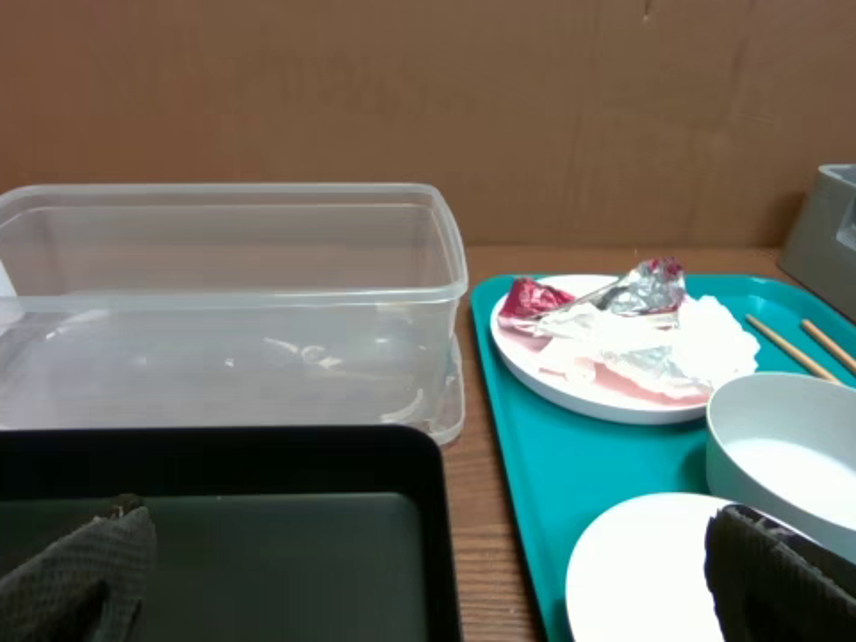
* **the teal tray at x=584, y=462 camera distance:** 0.34 m.
* **the plate at x=612, y=400 camera distance:** 0.36 m.
* **side shift to align with the teal tray:** Right by 0.09 m.
* **the plate at x=612, y=400 left-right relation to gripper:** Right.
